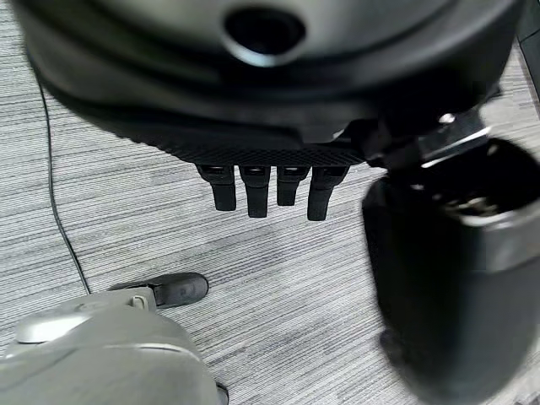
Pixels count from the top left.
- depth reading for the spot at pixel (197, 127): 66 mm
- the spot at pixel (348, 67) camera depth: 51 mm
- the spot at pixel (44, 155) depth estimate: 496 mm
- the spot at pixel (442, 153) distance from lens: 65 mm
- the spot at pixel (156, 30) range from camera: 47 mm
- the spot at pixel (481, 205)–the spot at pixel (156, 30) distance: 78 mm
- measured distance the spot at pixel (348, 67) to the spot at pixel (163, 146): 56 mm
